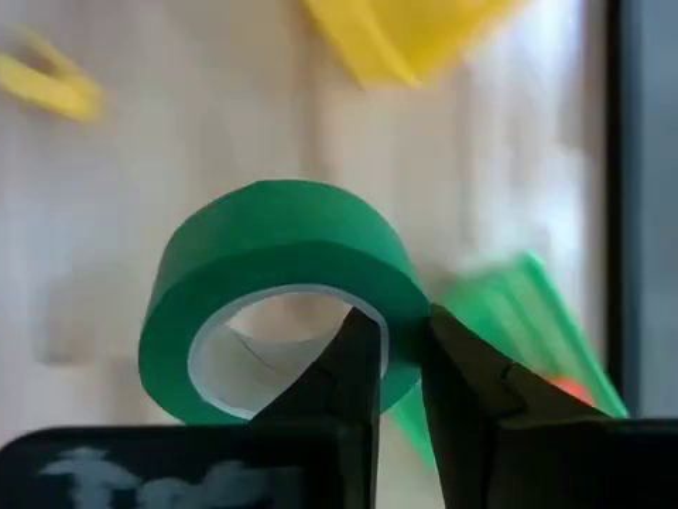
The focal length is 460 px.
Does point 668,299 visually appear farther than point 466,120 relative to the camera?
Yes

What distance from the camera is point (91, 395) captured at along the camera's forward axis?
0.701 ft

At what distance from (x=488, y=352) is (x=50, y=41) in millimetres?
224

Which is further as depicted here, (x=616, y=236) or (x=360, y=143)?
(x=616, y=236)

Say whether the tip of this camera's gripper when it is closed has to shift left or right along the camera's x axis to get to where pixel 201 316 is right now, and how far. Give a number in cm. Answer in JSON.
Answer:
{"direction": "left", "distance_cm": 4.6}

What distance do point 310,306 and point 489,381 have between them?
0.190 meters

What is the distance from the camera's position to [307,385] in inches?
2.70

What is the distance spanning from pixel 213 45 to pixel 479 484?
0.749 feet

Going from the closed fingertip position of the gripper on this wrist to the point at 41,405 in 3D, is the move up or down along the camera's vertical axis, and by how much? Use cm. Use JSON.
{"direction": "down", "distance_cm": 4.8}

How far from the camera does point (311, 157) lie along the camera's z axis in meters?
0.251

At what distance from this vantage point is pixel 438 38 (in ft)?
0.809

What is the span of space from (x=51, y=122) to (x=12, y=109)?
15mm

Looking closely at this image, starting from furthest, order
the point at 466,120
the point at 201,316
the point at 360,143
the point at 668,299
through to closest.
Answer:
the point at 668,299 > the point at 466,120 > the point at 360,143 > the point at 201,316

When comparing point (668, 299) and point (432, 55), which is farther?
point (668, 299)

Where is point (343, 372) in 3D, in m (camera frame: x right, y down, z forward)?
(0.001, 0.018, 0.072)

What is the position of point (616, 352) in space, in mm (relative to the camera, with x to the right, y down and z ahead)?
(214, 76, 342)

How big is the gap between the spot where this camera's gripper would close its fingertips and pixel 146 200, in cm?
16.0

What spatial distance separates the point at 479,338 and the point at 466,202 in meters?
0.219

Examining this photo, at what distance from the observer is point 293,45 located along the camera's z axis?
244 millimetres

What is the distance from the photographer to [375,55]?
0.223 metres

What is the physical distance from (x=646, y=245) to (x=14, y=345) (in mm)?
448

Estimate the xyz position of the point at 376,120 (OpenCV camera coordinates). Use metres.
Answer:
(0.022, -0.077, 0.265)

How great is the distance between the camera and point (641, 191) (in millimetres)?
383

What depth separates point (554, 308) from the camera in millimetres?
278

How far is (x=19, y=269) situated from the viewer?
20.2cm

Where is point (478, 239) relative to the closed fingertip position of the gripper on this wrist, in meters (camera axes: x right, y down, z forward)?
(0.074, -0.028, 0.187)

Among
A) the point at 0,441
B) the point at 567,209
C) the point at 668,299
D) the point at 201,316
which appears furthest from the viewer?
the point at 668,299
